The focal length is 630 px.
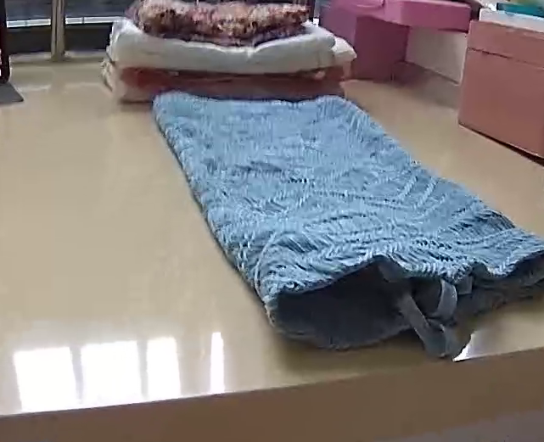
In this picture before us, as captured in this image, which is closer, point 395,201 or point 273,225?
point 273,225

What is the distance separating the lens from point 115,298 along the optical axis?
308mm

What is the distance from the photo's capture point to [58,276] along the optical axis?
0.323 metres

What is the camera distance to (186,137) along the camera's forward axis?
53.3 centimetres

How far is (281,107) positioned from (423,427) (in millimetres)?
443

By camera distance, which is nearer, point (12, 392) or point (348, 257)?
point (12, 392)

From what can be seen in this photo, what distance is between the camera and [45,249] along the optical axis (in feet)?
1.146

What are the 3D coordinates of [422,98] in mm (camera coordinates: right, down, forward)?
(205, -171, 847)

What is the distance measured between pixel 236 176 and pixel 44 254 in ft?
0.533

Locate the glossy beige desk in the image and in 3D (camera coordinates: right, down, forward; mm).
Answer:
(45, 243), at (-132, 11, 355)

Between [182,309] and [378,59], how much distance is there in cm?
72.6

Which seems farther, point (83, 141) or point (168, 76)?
point (168, 76)

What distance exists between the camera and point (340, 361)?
0.894 ft

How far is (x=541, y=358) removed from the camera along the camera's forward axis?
0.973 ft

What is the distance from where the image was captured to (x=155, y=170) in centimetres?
48.8

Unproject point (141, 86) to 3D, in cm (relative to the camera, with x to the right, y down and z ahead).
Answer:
(-14.3, -15.1, 68.2)

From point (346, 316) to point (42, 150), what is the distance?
0.349 m

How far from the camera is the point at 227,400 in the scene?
24.6 centimetres
